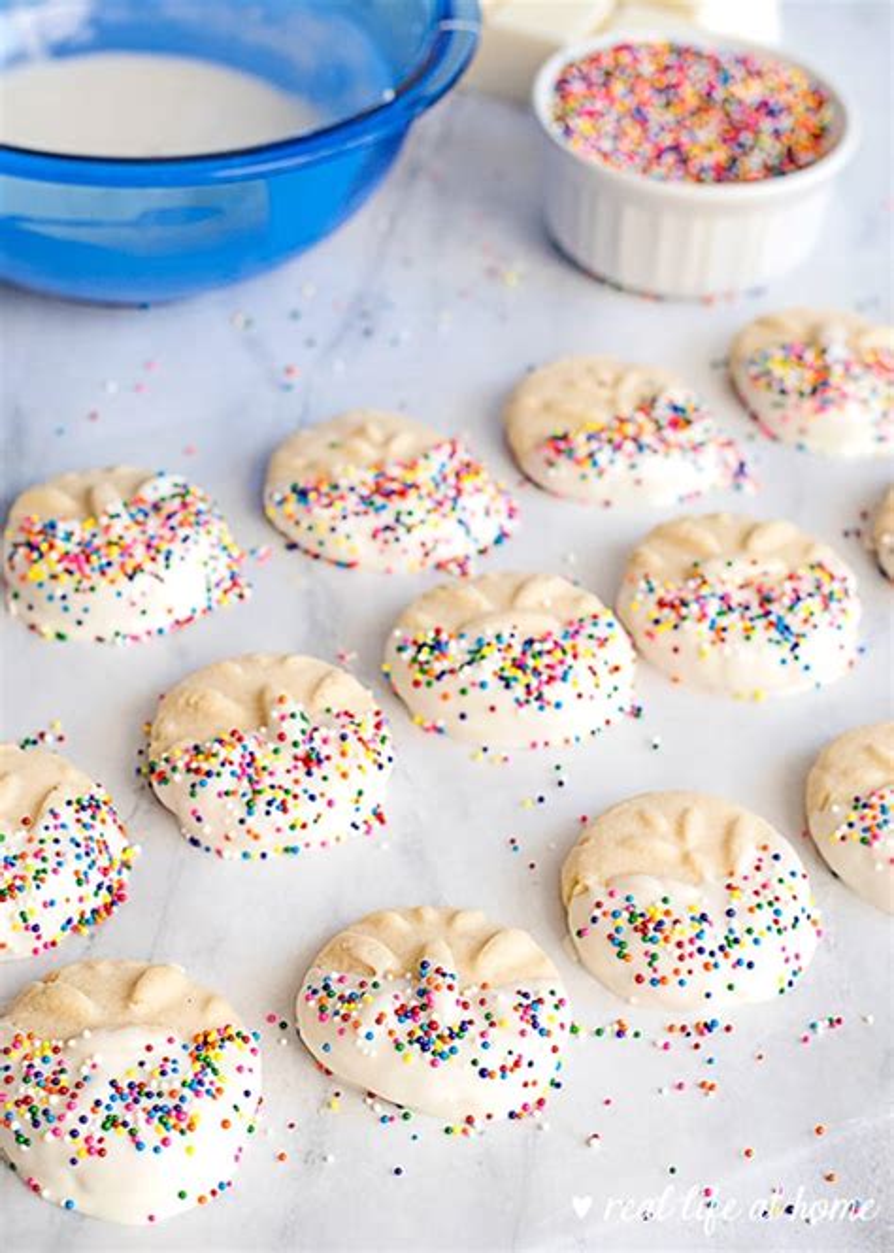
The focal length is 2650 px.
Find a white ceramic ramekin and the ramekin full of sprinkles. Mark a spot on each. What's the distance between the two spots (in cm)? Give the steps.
White ceramic ramekin: at (683, 214), depth ≈ 69.7 cm
Ramekin full of sprinkles: at (689, 163), depth ≈ 71.7 cm
Difference across the image ≈ 1.7 cm
Depth difference = 71.7 − 69.7 = 2.0 cm
Total distance = √(difference across the image² + depth difference²) = √(1.7² + 2.0²) = 2.6 cm
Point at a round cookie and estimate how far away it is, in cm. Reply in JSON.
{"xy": [438, 1014], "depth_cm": 54.8}
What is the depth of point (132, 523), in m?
0.631
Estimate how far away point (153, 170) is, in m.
0.634
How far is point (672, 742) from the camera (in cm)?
61.0
